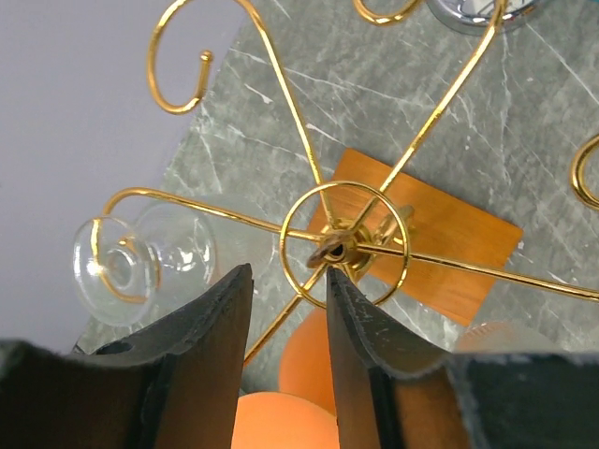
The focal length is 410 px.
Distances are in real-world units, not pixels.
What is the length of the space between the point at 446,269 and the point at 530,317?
0.10 metres

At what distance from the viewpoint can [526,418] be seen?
0.03 m

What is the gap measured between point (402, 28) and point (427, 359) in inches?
19.32

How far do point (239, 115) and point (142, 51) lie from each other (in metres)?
0.14

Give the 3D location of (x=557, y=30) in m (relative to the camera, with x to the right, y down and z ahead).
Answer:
(0.271, -0.204, 0.418)

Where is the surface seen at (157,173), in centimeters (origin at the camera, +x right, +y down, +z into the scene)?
(-20.9, -7.5, 59.7)

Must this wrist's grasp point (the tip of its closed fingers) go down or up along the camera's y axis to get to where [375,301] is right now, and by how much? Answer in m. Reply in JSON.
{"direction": "down", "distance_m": 0.070}

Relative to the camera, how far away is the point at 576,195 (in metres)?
0.40

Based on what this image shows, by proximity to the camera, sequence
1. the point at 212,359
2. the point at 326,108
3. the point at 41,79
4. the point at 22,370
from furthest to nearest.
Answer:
the point at 326,108 > the point at 41,79 > the point at 212,359 > the point at 22,370

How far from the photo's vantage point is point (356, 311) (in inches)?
3.84

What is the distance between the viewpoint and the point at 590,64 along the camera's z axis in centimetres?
40.7

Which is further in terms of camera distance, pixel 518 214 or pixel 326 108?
pixel 326 108

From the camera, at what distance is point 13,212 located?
1.499ft

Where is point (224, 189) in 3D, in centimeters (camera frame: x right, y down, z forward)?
(-10.5, -4.9, 56.6)

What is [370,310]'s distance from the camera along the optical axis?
9.9 centimetres

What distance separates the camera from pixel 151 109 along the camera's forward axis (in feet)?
1.72

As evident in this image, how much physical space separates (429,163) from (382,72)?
0.408 feet

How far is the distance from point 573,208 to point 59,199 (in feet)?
1.92

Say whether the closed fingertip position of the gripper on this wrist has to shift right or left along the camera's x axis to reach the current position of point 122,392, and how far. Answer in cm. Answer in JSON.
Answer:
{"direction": "left", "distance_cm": 1.7}

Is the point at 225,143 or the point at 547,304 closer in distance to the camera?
the point at 547,304

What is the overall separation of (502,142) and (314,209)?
0.23 meters

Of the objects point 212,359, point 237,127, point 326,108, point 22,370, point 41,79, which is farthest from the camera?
point 237,127

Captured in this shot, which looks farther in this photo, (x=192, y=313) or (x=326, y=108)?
(x=326, y=108)

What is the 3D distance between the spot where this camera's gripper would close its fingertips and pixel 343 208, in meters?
0.34

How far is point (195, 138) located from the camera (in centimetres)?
58.3

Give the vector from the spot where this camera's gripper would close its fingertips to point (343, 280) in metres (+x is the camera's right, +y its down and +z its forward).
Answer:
(0.018, -0.001, -0.025)

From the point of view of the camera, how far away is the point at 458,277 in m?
0.44
